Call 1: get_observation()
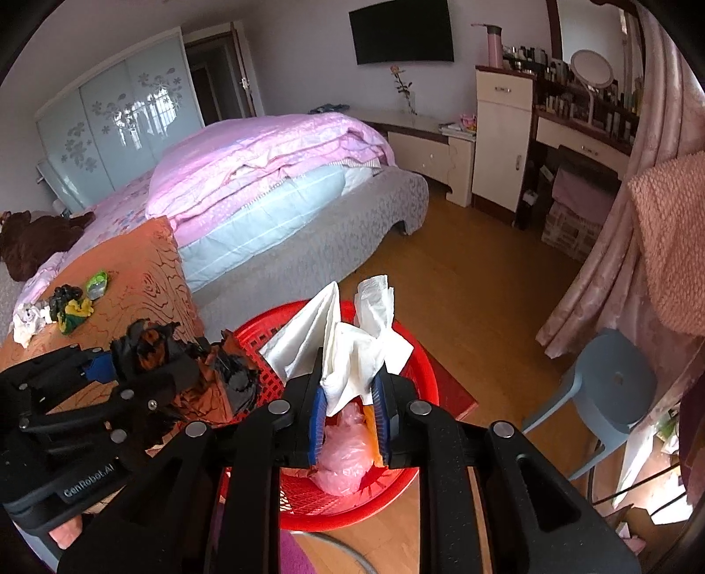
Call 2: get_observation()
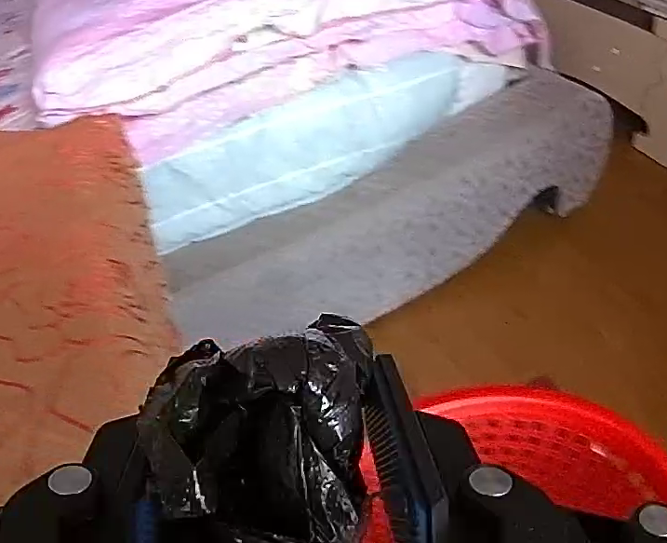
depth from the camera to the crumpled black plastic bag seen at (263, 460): 8.8 cm
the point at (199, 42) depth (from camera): 73.5 cm
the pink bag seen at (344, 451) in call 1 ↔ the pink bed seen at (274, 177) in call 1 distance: 78.4 cm
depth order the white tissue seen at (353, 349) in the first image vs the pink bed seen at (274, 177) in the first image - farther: The pink bed
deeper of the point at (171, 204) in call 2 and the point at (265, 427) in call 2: The point at (171, 204) in call 2
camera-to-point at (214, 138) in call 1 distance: 100.3 cm
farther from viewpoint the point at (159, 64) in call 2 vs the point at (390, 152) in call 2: The point at (390, 152) in call 2
